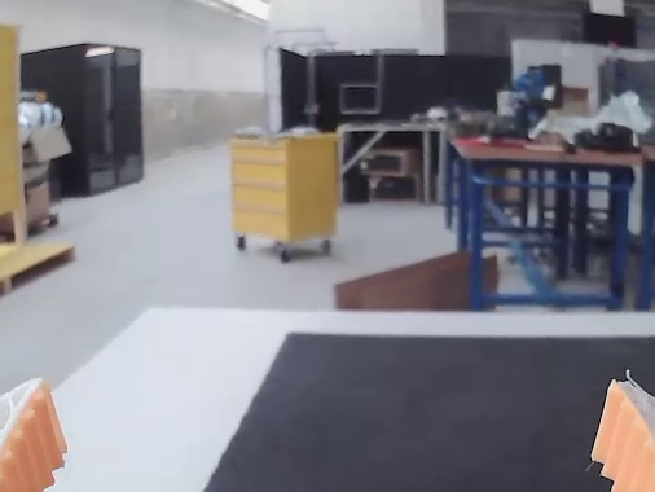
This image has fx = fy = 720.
1. How far does the camera sit from the mat at (445, 464) (cm)? Digits only.
62.4
2. What is the Euclidean distance between point (259, 417) and point (374, 334) (cm)? Digits only.
30.4
3. Given point (565, 382) and point (654, 114), return the one farther from the camera.
point (654, 114)
